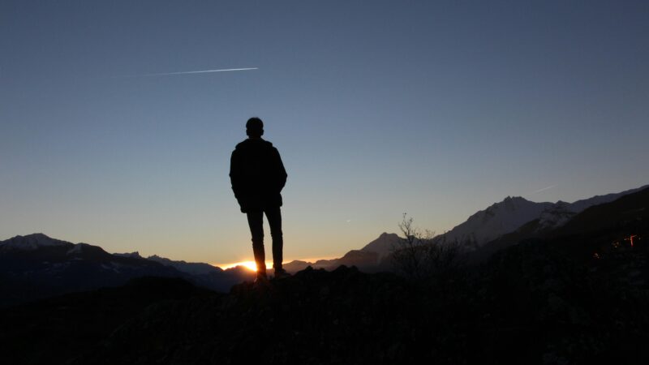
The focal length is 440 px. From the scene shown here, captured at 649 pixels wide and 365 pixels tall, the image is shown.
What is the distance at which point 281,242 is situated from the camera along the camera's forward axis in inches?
379

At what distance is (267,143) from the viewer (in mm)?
9766

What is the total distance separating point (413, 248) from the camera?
48125mm

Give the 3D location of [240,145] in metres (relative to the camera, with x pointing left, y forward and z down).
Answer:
(1.84, 9.62, -0.81)

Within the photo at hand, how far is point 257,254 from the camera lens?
9.52 metres

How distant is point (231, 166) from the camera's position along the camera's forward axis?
9734 millimetres

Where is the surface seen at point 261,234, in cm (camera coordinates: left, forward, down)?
(139, 966, 114)

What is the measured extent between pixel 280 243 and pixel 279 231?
0.91 ft

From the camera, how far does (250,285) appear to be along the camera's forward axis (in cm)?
862

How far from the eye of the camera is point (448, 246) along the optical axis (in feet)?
187

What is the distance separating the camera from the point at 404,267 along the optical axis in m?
44.1

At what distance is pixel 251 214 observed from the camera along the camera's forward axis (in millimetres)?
9492

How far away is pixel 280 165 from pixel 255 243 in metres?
1.82

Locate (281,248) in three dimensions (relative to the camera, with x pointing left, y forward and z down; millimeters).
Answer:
(949, 9586, 1445)
